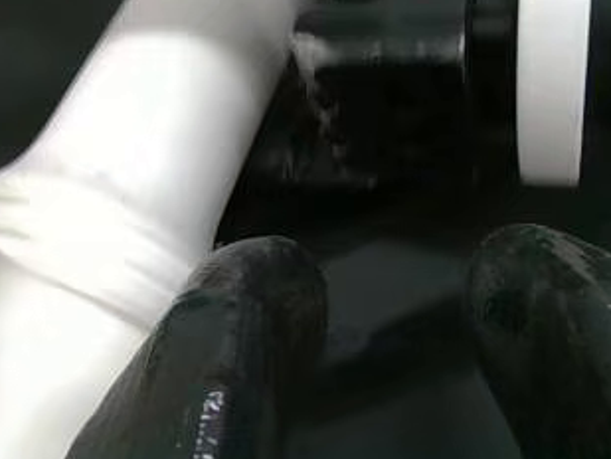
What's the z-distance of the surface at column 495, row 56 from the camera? 4.5 inches
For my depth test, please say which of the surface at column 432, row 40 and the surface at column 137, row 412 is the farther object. The surface at column 432, row 40
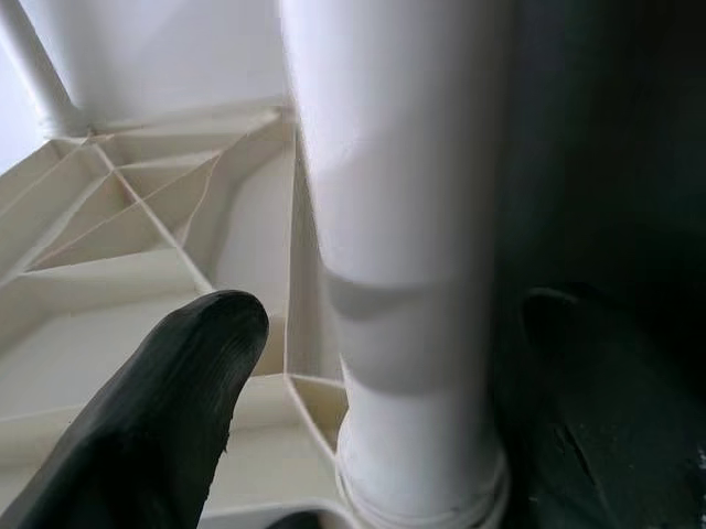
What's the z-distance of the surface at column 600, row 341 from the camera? 3.0 inches
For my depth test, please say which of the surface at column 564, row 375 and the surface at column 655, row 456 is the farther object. The surface at column 564, row 375
